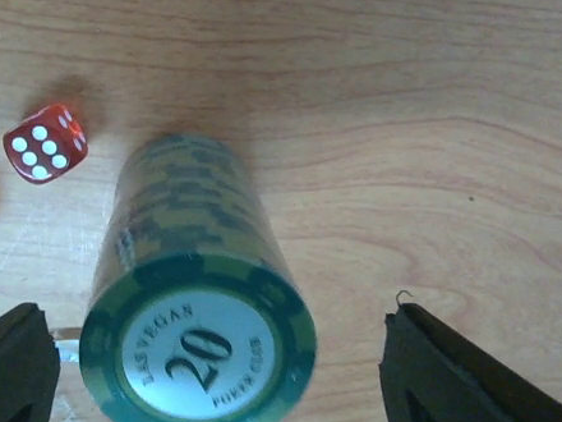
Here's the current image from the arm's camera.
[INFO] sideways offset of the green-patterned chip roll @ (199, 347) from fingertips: left: 0.3 cm
